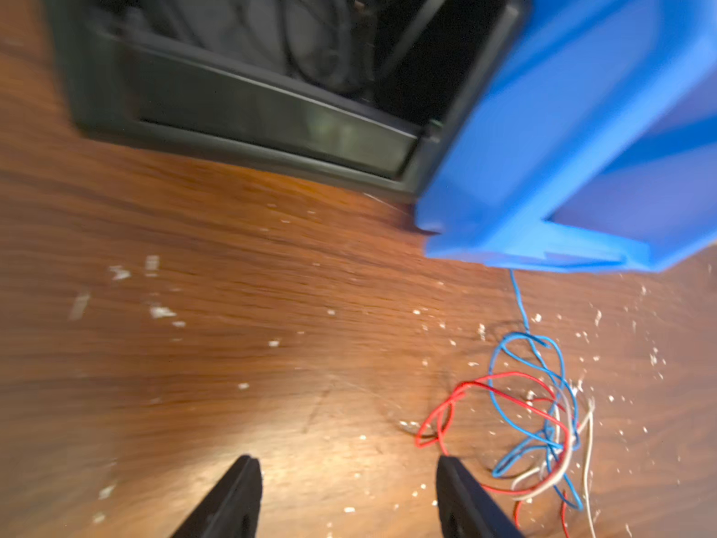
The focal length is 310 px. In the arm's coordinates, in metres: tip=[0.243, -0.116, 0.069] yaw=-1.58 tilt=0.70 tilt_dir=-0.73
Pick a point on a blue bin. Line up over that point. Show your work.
Blue bin: at (551, 191)
Spot straight below the gripper: (291, 412)
Gap right in the picture: about 0.057 m
Gap up in the picture: about 0.079 m
Picture right, in the arm's axes = (cos(yaw), sin(yaw)) = (cos(-1.58), sin(-1.58)) = (-0.009, -1.000)
Picture up, in the arm's axes = (-sin(yaw), cos(yaw)) = (1.000, -0.009)
Move = gap right * picture right + gap up * picture up = 0.057 * (-0.009, -1.000) + 0.079 * (1.000, -0.009) = (0.078, -0.058) m
New position = tip + move = (0.243, -0.116) + (0.078, -0.058) = (0.321, -0.174) m
Distance to move = sqrt(0.078^2 + (-0.058)^2) = 0.097 m
Already lined up (within 0.02 m)? 0.097 >= 0.02, so no
